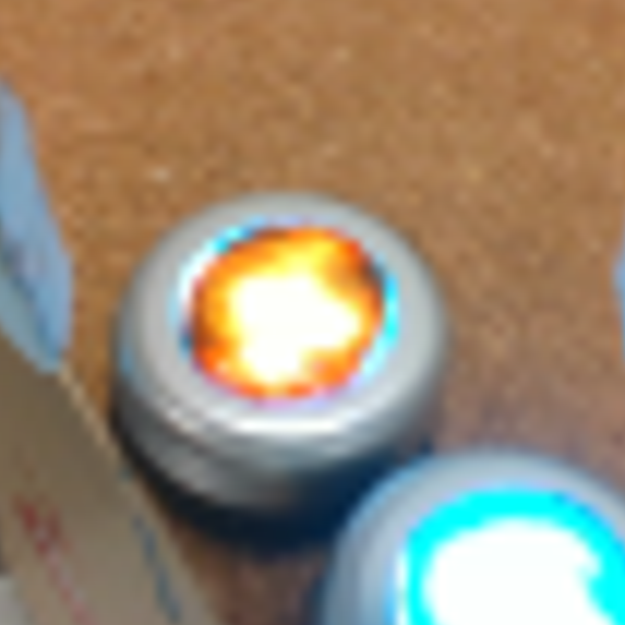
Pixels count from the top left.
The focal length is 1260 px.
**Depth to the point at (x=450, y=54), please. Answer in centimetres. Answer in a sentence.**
The camera sees the point at (x=450, y=54) at a depth of 35.1 centimetres.

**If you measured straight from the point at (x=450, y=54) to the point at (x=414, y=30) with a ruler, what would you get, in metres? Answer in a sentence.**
The segment joining the point at (x=450, y=54) and the point at (x=414, y=30) has a length of 0.013 metres.

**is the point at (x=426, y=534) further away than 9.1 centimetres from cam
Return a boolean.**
true

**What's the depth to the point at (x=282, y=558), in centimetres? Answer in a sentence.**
Measured from the camera, the point at (x=282, y=558) is 25.8 centimetres away.

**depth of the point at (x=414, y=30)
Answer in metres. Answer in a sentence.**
The camera sees the point at (x=414, y=30) at a depth of 0.356 metres.

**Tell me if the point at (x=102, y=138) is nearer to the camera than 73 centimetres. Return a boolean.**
true

